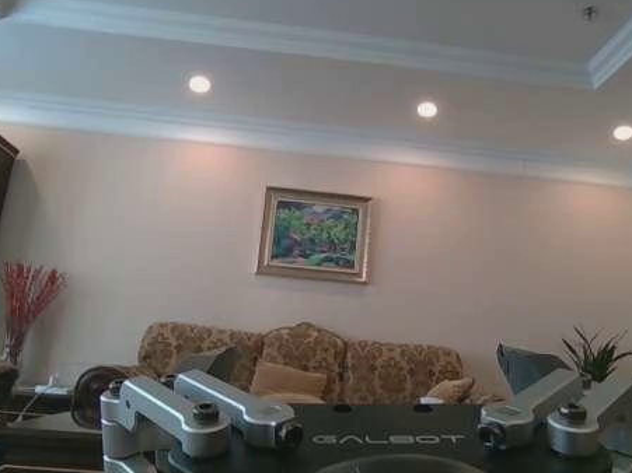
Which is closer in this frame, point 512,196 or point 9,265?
point 9,265

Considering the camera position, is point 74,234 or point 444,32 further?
point 74,234

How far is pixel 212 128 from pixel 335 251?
1312mm

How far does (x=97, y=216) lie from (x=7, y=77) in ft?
3.740

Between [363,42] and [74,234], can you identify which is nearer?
[363,42]

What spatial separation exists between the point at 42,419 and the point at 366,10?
244.7cm

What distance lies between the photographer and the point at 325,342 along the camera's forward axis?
3573 mm

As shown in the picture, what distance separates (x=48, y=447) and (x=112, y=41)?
2.496m

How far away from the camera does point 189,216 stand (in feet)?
13.051

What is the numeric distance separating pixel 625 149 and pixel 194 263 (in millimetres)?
3317

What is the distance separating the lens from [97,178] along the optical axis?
400.7 cm

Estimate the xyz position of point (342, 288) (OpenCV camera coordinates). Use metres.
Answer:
(0.193, 0.373, 3.906)

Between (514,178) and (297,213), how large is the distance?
5.616 feet

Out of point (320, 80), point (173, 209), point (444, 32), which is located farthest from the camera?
point (173, 209)

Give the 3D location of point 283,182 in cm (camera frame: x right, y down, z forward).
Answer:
(-23.4, -40.0, 407.8)

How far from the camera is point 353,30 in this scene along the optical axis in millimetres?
3141

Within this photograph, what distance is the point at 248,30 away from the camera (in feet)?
10.477

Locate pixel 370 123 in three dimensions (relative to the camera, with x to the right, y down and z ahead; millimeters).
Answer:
(407, -835, 4036)

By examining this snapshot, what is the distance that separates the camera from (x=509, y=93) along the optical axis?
341.0 centimetres

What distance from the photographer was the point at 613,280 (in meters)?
4.021

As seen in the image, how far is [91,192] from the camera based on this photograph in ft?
13.048

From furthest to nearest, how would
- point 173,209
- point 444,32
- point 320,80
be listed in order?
1. point 173,209
2. point 320,80
3. point 444,32

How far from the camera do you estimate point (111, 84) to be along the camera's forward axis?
3.840 m
